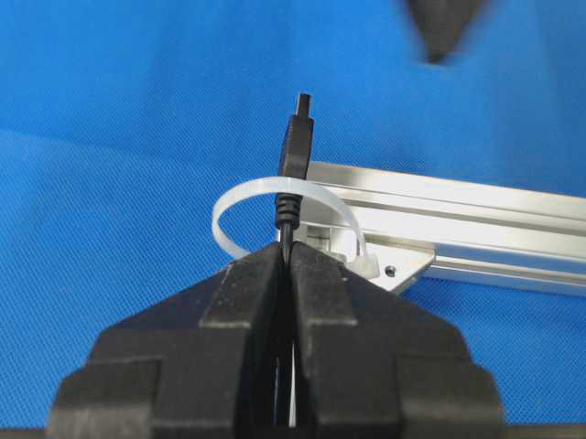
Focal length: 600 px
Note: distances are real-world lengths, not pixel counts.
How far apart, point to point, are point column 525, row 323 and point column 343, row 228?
3.3 inches

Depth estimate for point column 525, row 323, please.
9.0 inches

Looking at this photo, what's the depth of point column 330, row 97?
11.0 inches

